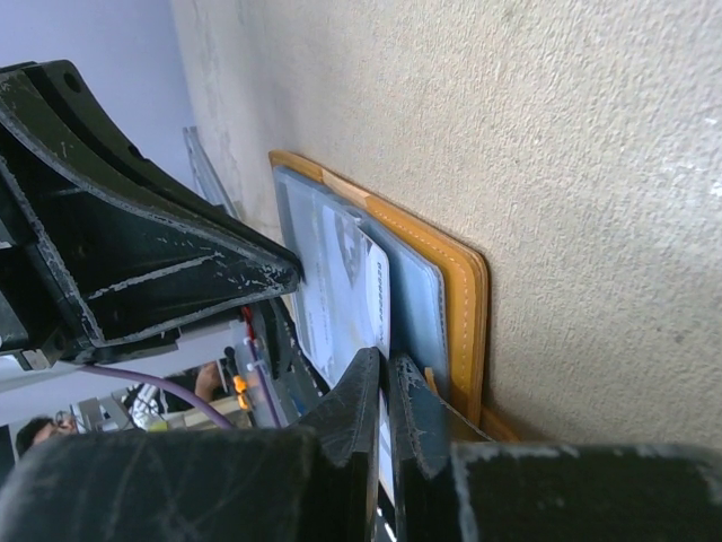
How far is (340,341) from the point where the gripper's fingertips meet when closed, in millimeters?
48

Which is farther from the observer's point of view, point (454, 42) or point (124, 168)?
point (124, 168)

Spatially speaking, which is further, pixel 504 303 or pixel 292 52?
pixel 292 52

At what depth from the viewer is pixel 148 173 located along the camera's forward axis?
0.651 ft

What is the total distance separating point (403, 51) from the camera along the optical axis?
0.113m

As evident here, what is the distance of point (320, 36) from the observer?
15.8cm

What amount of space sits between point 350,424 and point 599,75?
0.220 feet

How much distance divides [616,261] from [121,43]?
2.101 feet

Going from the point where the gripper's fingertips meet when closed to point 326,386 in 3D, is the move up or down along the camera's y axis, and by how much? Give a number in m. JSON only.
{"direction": "down", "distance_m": 0.040}

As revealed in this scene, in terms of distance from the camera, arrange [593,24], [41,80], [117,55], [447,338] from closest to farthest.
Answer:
1. [593,24]
2. [447,338]
3. [41,80]
4. [117,55]

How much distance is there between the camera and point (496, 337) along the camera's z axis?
0.348 ft

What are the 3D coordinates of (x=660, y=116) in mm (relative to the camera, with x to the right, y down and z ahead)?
(38, -19, 59)

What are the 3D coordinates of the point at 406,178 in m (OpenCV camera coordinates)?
(0.012, -0.024, 0.127)

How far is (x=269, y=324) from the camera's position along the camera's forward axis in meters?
0.374

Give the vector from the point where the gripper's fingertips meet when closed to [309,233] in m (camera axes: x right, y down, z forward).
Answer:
(-0.028, -0.043, 0.047)

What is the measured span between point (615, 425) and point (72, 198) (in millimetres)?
186

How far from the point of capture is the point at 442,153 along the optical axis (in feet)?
0.356

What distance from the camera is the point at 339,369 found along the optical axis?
20.7 cm

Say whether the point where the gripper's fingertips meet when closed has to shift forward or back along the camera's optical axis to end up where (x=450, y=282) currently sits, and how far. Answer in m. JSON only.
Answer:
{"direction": "back", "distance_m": 0.039}

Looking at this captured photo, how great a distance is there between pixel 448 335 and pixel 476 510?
0.282ft

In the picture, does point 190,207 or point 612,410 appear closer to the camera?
point 612,410

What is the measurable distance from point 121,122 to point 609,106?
668 mm

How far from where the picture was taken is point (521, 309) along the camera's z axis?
0.096 meters

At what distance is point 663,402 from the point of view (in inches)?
2.71

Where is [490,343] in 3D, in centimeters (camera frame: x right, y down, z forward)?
(2.9, 1.7, 11.0)

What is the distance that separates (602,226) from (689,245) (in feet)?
0.045

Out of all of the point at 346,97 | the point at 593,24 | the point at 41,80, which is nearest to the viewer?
the point at 593,24
